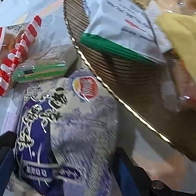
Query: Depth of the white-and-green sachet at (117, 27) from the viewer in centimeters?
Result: 9.8
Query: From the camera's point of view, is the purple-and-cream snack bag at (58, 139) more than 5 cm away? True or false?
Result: True.
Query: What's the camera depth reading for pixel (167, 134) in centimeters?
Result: 6.1
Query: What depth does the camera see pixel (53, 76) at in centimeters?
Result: 13.7
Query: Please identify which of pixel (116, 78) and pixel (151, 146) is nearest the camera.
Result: pixel (116, 78)
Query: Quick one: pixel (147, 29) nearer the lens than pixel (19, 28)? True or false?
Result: True.
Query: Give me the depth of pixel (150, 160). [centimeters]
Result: 11.8
